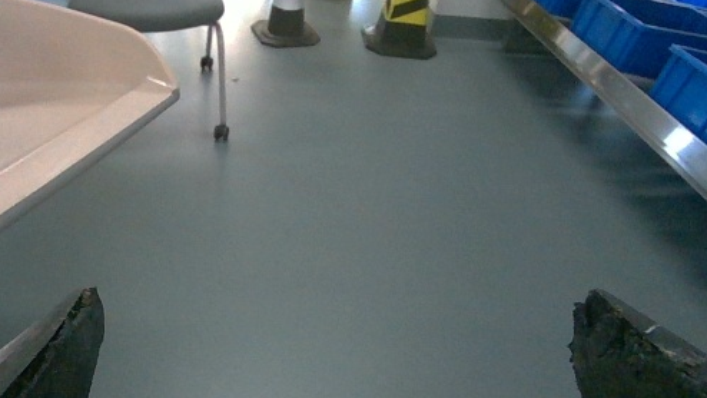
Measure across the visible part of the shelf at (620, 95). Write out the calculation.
Physical size: about 10.0 cm
Endpoints: (610, 107), (634, 81)
Size in the image = sqrt((634 - 610)^2 + (107 - 81)^2) = 35 px
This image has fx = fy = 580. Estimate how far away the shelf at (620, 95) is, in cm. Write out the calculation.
Depth = focal length * physical size / size in the image = 580 * 10.0 / 35 = 165.7 cm
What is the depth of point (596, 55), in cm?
185.9
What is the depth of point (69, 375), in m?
0.084
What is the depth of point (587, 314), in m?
0.092
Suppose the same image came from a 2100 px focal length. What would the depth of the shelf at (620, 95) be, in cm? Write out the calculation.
Depth = focal length * physical size / size in the image = 2100 * 10.0 / 35 = 600.0 cm
